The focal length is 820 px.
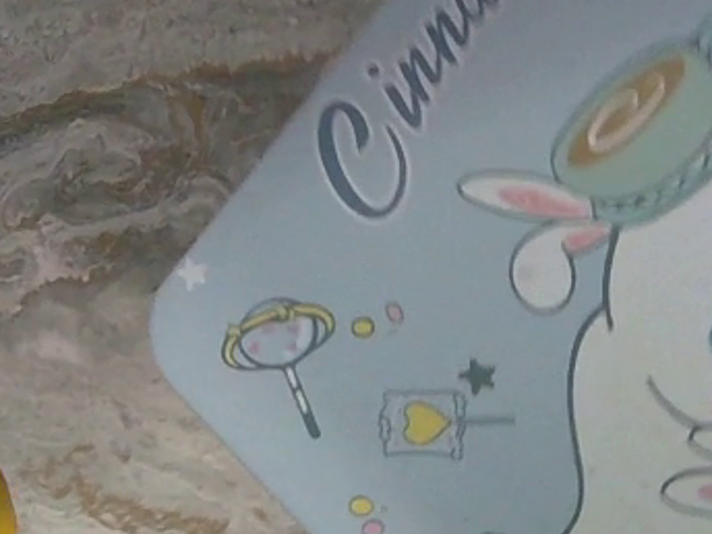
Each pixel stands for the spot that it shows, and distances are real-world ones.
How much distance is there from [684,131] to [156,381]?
170mm

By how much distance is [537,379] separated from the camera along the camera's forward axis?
136mm

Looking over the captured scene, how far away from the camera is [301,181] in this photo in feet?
0.49

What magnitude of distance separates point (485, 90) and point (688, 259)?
0.04 metres

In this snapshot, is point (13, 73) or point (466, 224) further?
point (13, 73)

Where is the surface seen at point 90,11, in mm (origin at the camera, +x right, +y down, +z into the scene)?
(-85, -82, 256)

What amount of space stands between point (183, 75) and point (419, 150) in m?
0.12

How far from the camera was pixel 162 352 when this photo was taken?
0.16m

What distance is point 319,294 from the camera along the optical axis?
0.15 meters

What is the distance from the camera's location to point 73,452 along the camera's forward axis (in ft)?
0.83

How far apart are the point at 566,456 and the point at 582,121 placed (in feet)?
0.18

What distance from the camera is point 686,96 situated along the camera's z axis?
0.13 metres

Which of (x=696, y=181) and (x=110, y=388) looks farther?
(x=110, y=388)

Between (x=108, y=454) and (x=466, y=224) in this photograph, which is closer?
(x=466, y=224)

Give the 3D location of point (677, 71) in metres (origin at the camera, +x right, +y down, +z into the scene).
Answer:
(0.053, -0.032, 0.129)

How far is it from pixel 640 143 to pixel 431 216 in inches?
1.45

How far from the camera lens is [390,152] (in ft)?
0.47

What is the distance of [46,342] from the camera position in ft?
0.84

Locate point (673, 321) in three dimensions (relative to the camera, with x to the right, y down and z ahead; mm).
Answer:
(51, 9, 129)

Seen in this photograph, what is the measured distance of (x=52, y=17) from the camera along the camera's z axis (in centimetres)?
26.1
